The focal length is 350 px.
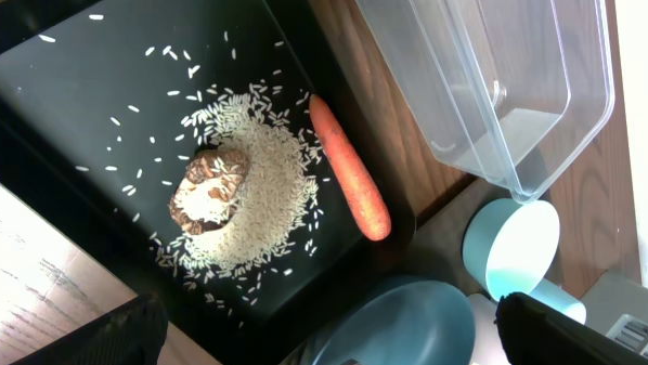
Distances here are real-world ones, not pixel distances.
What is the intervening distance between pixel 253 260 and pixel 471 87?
0.204m

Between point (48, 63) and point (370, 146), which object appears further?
point (370, 146)

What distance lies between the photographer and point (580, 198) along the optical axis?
0.492m

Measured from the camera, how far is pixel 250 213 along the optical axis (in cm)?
25.5

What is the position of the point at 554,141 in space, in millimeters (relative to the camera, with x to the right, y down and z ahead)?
(201, -36, 299)

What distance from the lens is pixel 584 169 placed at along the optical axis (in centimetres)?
47.8

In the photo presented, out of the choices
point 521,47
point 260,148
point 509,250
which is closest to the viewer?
point 260,148

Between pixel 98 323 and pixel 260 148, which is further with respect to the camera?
pixel 260 148

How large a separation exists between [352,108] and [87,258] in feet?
0.676

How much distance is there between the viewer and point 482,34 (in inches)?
12.95

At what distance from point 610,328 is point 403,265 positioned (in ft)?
1.385

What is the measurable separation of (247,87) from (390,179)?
129mm

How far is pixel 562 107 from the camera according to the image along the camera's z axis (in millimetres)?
312

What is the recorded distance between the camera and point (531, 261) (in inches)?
15.93

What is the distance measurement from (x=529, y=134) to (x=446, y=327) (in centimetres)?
21.6

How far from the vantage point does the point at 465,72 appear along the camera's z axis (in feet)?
0.704

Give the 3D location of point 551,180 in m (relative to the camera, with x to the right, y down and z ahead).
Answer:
(0.182, -0.002, 0.276)

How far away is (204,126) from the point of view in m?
0.241

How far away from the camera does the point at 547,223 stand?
0.390 m

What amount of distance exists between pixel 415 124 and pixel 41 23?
271mm

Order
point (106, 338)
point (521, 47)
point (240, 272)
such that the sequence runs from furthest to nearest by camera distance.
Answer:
point (521, 47)
point (240, 272)
point (106, 338)

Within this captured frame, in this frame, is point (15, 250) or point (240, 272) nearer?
point (15, 250)

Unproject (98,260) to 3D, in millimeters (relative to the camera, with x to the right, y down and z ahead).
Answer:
(-125, 43, 197)
